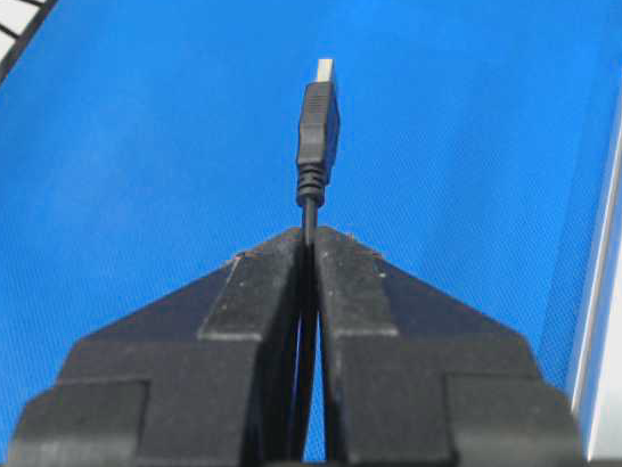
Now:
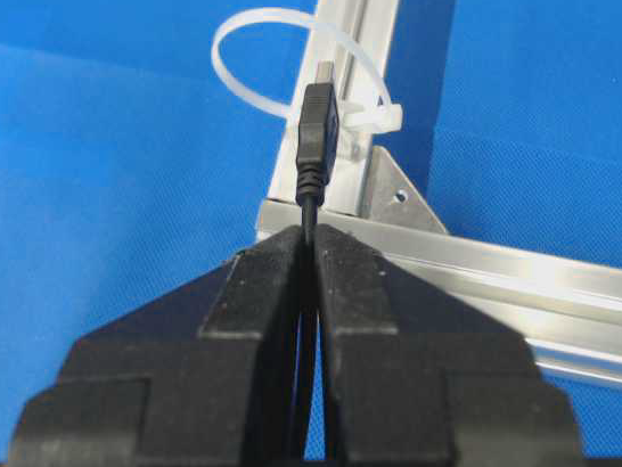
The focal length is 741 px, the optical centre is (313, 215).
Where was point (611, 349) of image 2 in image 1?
out of view
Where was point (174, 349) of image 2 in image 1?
on the gripper
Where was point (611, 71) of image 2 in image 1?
out of view
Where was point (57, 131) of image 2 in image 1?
out of view
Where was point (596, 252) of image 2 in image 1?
out of view
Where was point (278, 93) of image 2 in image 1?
out of view
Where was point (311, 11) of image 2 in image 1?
out of view
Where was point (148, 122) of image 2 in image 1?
out of view
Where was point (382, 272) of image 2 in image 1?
on the gripper
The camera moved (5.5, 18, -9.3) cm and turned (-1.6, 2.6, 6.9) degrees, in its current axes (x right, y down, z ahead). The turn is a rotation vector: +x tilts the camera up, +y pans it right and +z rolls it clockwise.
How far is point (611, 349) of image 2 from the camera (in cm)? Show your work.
Same point in image 1: out of view, so can't triangulate
Depth: about 21.2 cm
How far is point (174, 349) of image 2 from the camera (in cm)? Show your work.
Same point in image 1: it moves with the camera, so can't triangulate
Depth: about 8.0 cm
